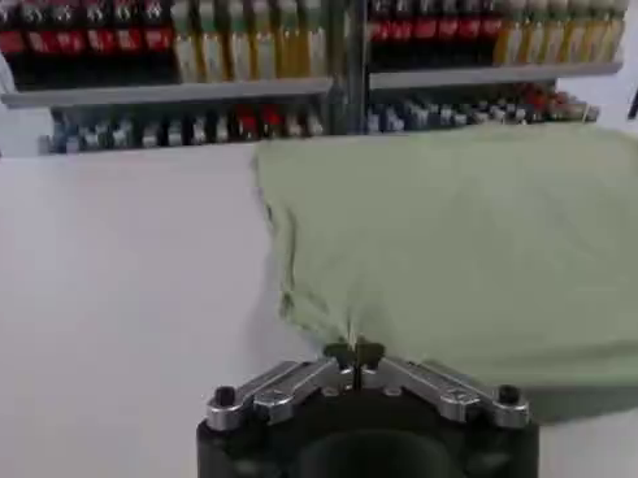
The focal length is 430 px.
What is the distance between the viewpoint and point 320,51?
1.241m

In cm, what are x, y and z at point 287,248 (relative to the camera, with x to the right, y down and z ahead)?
(-2.7, 0.9, 37.8)

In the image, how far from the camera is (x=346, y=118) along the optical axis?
125.9 centimetres

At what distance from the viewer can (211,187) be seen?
49.7 centimetres

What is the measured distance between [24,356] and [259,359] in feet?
0.508

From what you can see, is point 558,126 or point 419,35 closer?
point 558,126

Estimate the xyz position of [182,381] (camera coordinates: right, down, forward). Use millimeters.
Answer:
(-84, 88, 263)

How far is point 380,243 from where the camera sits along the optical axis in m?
0.391

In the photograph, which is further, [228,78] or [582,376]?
[228,78]

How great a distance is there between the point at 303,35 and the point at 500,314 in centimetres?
113.2

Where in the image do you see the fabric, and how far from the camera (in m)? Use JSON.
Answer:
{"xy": [383, 296], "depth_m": 0.327}

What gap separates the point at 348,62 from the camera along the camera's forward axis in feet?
3.827

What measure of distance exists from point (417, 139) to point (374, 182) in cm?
16.0

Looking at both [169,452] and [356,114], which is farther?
[356,114]

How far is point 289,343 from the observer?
11.37 inches

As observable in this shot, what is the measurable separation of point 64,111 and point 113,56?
0.406 meters

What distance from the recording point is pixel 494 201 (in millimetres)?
457

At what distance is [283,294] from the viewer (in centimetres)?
32.7
